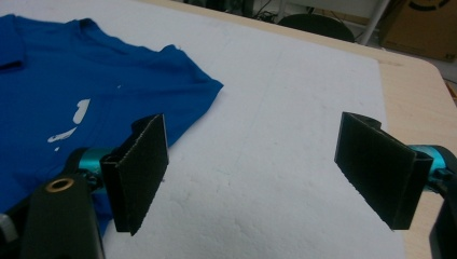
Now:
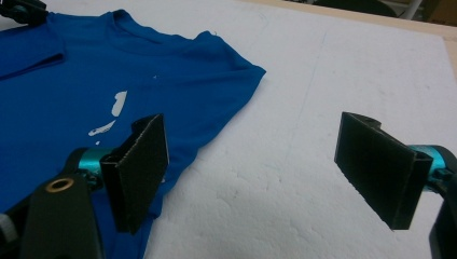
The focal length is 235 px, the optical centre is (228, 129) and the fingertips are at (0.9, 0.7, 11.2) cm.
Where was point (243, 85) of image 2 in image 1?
[201, 98]
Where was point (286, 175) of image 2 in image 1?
[234, 179]
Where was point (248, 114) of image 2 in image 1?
[205, 124]
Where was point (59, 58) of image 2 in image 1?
[20, 64]
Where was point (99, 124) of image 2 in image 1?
[59, 131]
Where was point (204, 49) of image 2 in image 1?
[168, 61]
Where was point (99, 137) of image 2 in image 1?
[59, 143]
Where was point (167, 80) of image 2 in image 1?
[131, 90]
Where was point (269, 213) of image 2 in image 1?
[217, 212]
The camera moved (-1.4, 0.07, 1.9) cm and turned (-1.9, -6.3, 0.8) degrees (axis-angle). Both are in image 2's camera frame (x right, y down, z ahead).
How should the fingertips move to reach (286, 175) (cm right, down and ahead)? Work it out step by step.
Match in image 1: (234, 179)
Lens distortion: small
Corrected for the turn = (234, 179) rotated by (1.9, 6.3, -0.8) degrees = (261, 171)
Shift in x = 261 − 286 = -25 px
Pixels from centre = 261 − 228 = 33 px
Depth = (focal length × move right − pixels from centre × move ahead) ÷ shift = (235 × (-1.4) − 33 × 1.9) ÷ (-25) = (-329 − 62.7) ÷ (-25) = -391.7 ÷ (-25) = 15.7 cm
Right of the camera = (x − centre x) × depth ÷ focal length = (286 − 228) × 15.7 ÷ 235 = 3.9 cm
Down from the camera = (y − centre y) × depth ÷ focal length = (175 − 129) × 15.7 ÷ 235 = 3.1 cm
Offset = (right, down, depth) − fingertips = (3.9, 3.1, 15.7) − (0.9, 0.7, 11.2) = (3.0, 2.4, 4.5) cm
If I closed now, would that point be between the fingertips? no
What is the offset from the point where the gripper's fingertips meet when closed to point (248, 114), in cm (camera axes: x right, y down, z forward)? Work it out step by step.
Match in image 1: (205, 124)
Lens distortion: small
Corrected for the turn = (205, 124) rotated by (1.9, 6.3, -0.8) degrees = (231, 116)
Shift in x = 231 − 248 = -17 px
Pixels from centre = 231 − 228 = 3 px
Depth = (focal length × move right − pixels from centre × move ahead) ÷ shift = (235 × (-1.4) − 3 × 1.9) ÷ (-17) = (-329 − 5.7) ÷ (-17) = -334.7 ÷ (-17) = 19.7 cm
Right of the camera = (x − centre x) × depth ÷ focal length = (248 − 228) × 19.7 ÷ 235 = 1.7 cm
Down from the camera = (y − centre y) × depth ÷ focal length = (114 − 129) × 19.7 ÷ 235 = -1.3 cm
Offset = (right, down, depth) − fingertips = (1.7, -1.3, 19.7) − (0.9, 0.7, 11.2) = (0.8, -2.0, 8.5) cm
If I closed now, would that point be between the fingertips? no
